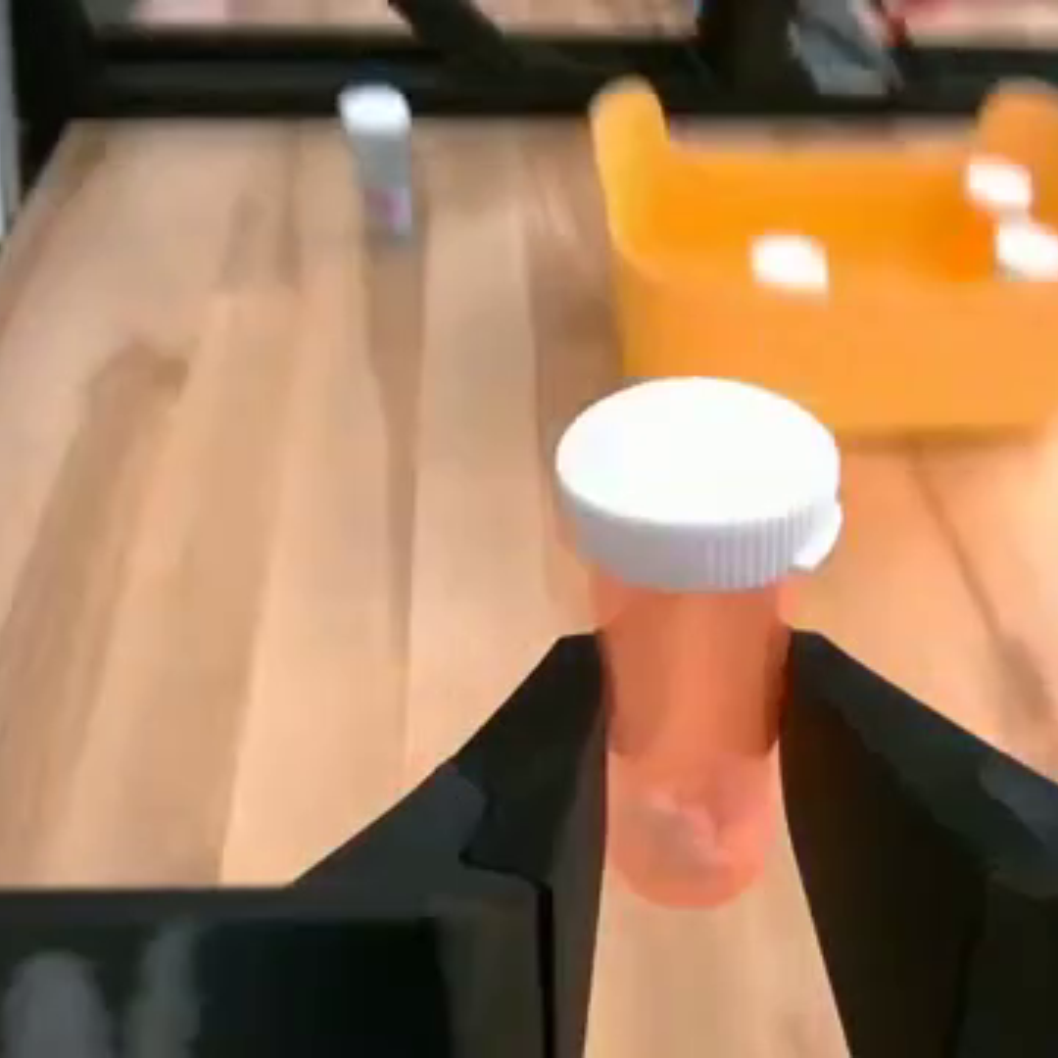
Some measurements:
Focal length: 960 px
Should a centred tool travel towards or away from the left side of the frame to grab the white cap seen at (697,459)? away from
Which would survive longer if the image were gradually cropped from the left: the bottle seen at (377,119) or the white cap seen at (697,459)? the white cap
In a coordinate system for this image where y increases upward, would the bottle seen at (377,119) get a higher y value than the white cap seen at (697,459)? yes
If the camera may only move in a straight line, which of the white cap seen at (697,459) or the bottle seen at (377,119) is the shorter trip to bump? the white cap
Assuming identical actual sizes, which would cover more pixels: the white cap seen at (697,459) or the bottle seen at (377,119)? the white cap
